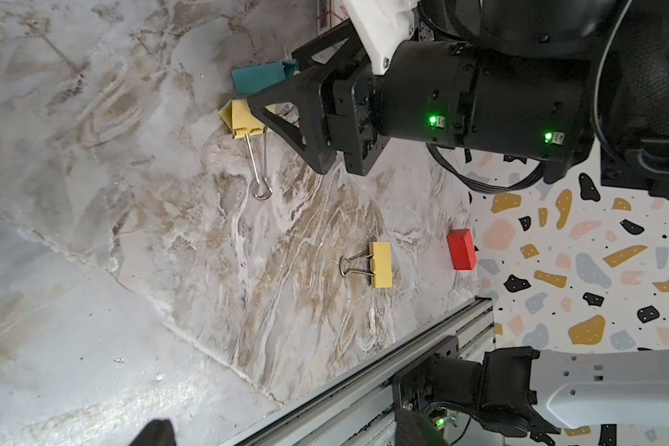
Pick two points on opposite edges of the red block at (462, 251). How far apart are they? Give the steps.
Actual span ≈ 6.5 cm
Edge pixels: (458, 229), (466, 270)
Span in the image = √((466 − 458)² + (270 − 229)²) = 42 px
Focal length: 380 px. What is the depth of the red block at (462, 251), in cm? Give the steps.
Distance = focal length × actual span / span in the image = 380 × 6.5 / 42 = 58.8 cm
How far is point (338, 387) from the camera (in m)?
0.40
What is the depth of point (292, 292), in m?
0.35
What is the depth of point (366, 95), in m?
0.23
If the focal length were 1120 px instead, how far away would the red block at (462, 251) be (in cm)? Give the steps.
Distance = focal length × actual span / span in the image = 1120 × 6.5 / 42 = 173.3 cm
